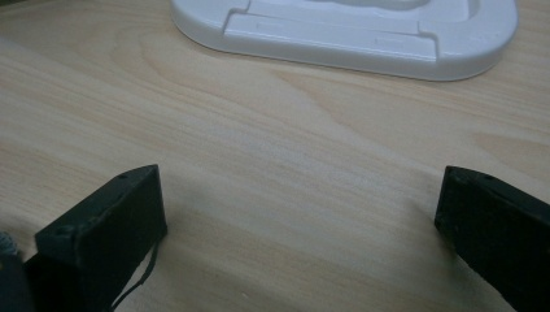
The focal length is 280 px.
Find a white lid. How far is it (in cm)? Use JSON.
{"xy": [350, 33], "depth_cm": 12.5}
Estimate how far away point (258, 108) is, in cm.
11.9
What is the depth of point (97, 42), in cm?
13.8
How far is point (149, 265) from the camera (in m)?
0.091
